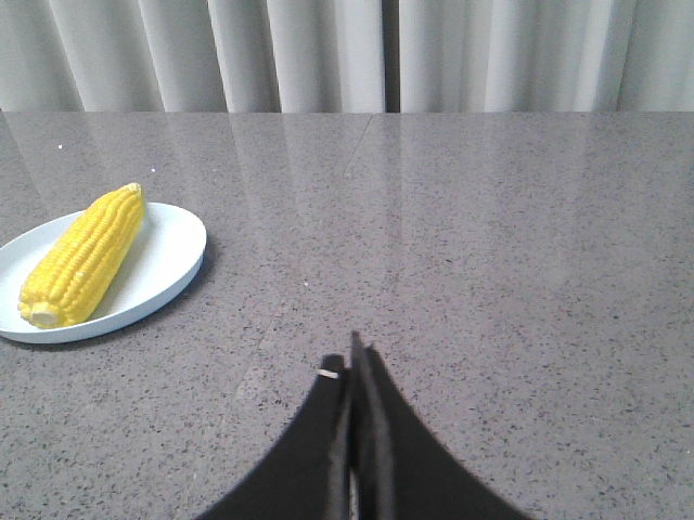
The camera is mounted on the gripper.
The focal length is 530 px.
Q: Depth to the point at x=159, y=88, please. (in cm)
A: 81.8 cm
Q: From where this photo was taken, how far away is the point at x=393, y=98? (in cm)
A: 77.7 cm
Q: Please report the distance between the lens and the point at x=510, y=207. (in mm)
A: 503 mm
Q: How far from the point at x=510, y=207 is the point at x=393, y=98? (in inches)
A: 13.3 in
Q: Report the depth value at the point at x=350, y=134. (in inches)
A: 27.2 in
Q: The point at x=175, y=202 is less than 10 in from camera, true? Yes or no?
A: no
